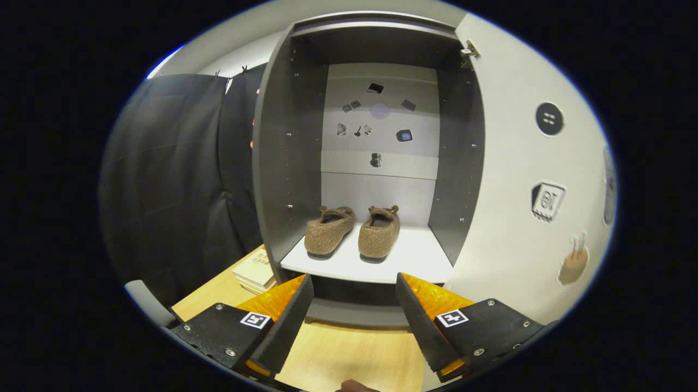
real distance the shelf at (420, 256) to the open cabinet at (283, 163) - 35 cm.
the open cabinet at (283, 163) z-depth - 32 cm.
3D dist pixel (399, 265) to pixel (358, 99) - 51 cm.
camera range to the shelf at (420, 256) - 34 cm.
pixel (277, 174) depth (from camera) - 30 cm.
